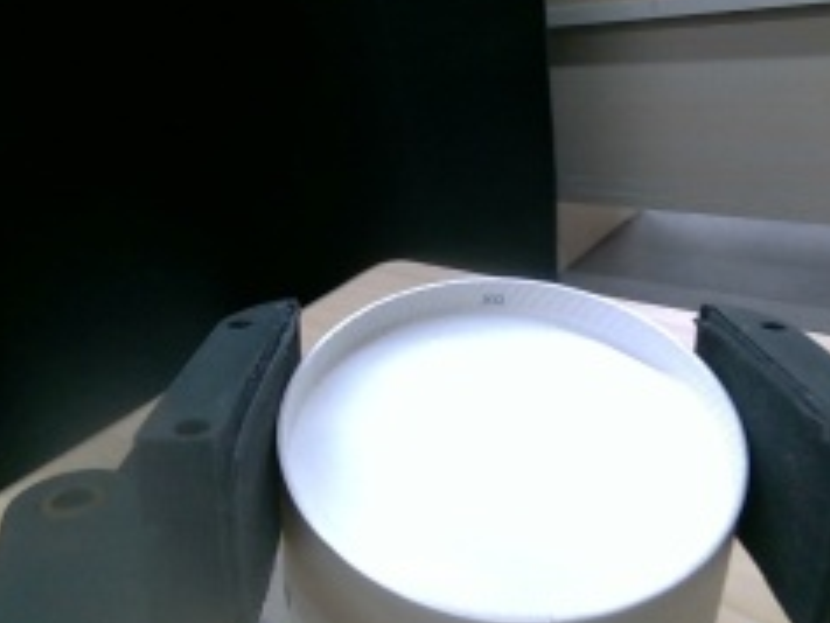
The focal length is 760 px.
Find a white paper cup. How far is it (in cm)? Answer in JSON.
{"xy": [509, 432], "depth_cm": 8.8}
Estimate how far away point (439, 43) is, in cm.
127.8
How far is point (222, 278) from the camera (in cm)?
121.4
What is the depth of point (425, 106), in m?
1.306
